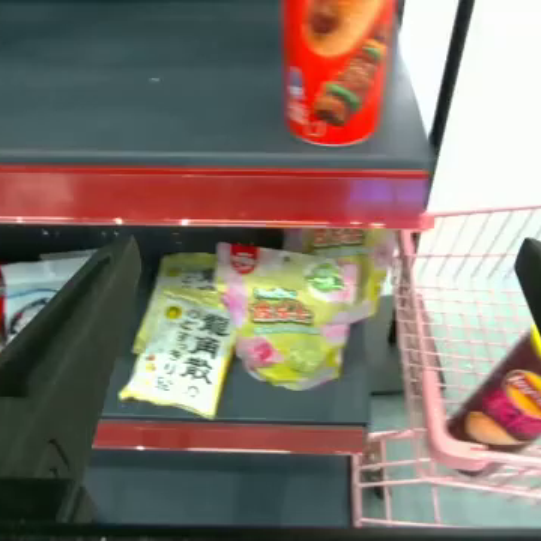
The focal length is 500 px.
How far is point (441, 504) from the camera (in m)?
1.051
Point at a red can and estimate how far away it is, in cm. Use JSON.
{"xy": [338, 30], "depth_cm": 27.6}
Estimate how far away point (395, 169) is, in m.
0.325
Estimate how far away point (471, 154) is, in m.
1.915
